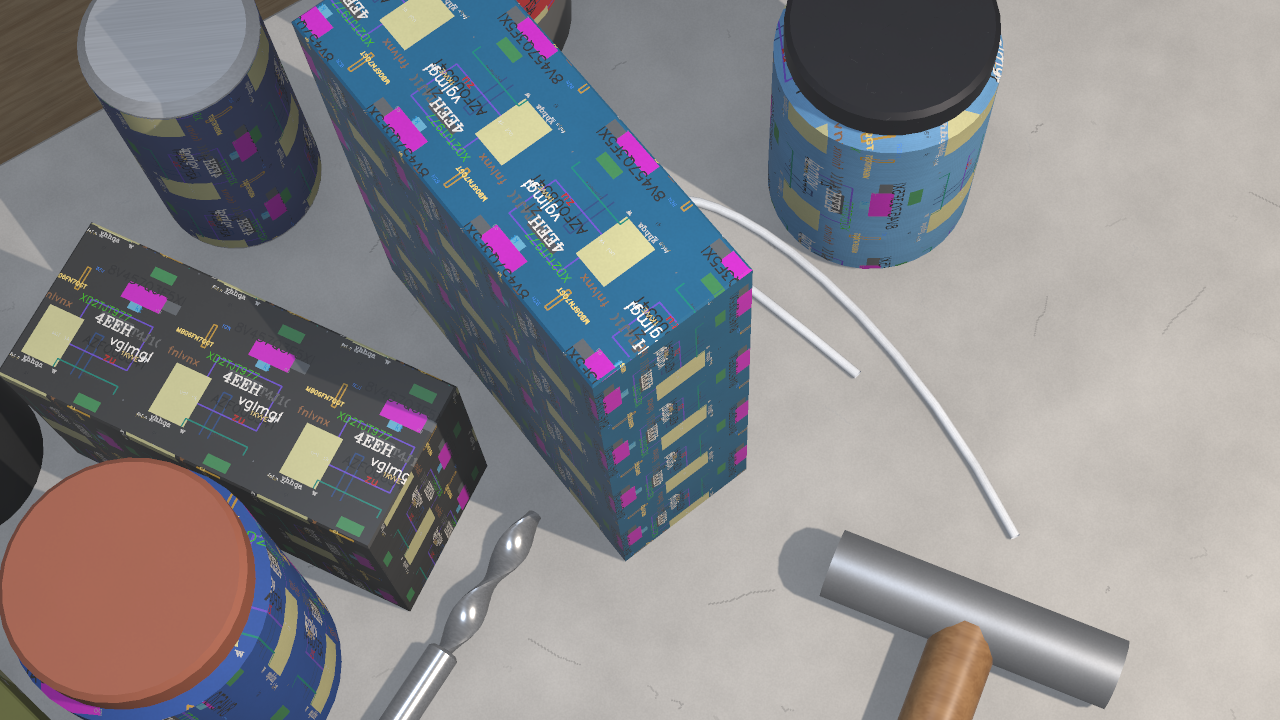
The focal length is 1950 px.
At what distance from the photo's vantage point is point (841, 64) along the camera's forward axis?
2.200 feet

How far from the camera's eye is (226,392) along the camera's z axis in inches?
26.60

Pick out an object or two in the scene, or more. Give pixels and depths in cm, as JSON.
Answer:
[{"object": "can", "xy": [204, 113], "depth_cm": 69.0}, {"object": "box", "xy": [253, 410], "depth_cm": 67.3}]

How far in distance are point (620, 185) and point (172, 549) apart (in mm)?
178

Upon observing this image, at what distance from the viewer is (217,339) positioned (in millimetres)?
683

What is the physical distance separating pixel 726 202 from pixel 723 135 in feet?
0.100

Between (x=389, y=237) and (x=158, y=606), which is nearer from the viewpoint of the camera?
(x=158, y=606)

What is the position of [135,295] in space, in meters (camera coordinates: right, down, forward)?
(-0.179, -0.023, 0.690)

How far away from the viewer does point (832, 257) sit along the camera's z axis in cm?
77.4

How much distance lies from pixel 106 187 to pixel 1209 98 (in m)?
0.458

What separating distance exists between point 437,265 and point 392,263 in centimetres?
10.9

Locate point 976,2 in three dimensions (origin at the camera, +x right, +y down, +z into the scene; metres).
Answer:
(0.117, -0.124, 0.677)

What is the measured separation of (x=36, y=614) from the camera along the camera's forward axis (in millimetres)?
595

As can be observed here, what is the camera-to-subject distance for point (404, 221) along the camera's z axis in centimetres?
67.2

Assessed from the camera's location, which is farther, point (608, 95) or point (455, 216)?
point (608, 95)

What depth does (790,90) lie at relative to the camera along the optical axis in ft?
2.258

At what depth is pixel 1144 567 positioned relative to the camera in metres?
0.735
